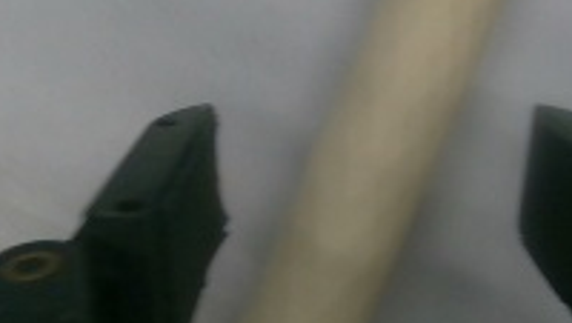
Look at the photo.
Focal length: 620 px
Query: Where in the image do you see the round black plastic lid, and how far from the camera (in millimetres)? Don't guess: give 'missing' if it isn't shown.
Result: missing
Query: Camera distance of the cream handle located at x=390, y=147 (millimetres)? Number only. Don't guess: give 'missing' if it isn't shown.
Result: 111
